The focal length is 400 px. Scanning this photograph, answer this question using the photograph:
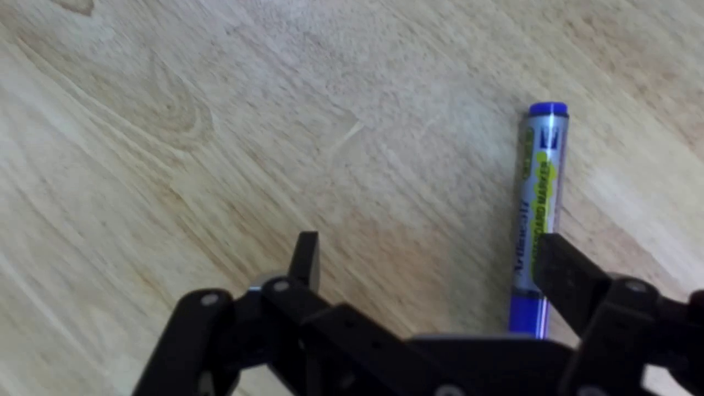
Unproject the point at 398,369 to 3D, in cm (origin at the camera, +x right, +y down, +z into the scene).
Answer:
(0.8, 3.2, 7.7)

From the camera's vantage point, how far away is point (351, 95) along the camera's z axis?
210mm

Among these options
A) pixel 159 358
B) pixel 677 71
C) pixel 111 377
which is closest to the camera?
pixel 159 358

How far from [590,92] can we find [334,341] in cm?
18.7

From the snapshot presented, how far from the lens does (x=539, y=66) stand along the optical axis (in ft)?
0.666

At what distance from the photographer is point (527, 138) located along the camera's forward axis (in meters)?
0.195

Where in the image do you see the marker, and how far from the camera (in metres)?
[542, 187], 0.190 metres

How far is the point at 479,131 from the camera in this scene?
8.08 inches

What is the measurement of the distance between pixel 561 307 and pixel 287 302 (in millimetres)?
96

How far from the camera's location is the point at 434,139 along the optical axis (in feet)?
0.679

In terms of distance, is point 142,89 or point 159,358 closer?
point 159,358

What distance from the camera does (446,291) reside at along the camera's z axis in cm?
20.7

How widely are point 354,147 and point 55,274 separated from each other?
0.179 meters

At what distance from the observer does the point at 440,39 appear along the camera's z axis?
8.13 inches

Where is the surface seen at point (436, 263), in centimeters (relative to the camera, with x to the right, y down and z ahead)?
(4.2, 3.2, 20.7)

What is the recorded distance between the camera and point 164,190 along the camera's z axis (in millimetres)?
218

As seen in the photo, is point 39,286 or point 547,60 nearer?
point 547,60

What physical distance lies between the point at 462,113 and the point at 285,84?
0.306 ft
